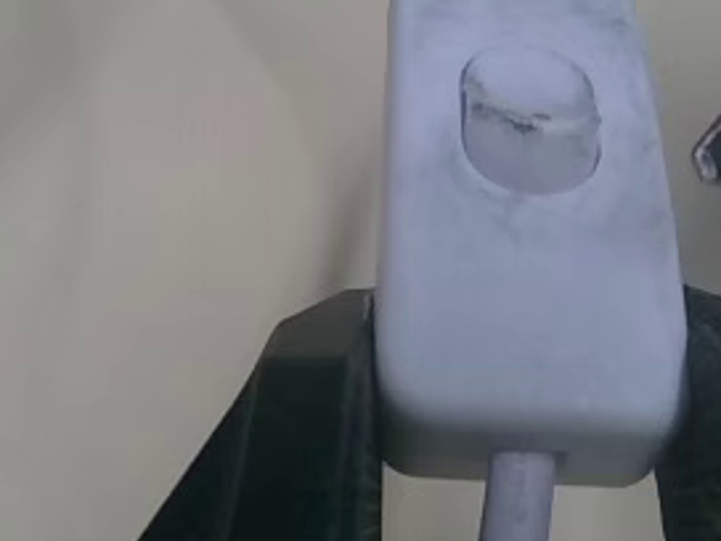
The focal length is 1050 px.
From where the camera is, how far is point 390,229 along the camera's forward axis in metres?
0.09

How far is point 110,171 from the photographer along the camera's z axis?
9.10 inches

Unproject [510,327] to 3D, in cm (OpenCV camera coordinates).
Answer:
(1.2, 0.4, 8.0)

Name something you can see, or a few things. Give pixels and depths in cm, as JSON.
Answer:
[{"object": "switch", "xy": [528, 208], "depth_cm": 8.5}]

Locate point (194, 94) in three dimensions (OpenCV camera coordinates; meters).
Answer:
(-0.039, -0.042, 0.252)

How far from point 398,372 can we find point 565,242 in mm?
17

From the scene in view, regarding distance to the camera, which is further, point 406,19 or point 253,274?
point 253,274

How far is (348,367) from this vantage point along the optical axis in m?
0.08

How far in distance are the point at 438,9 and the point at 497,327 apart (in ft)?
0.12

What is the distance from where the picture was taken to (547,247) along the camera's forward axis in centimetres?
8.3

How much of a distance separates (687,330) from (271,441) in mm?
34

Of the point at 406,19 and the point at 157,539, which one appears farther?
the point at 406,19

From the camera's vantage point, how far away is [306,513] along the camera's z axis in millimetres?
66

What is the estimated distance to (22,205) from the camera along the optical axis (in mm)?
222

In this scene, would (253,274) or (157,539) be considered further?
(253,274)

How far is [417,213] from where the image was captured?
0.09 m

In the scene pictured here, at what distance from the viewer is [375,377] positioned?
82mm

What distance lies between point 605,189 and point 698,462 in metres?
0.02
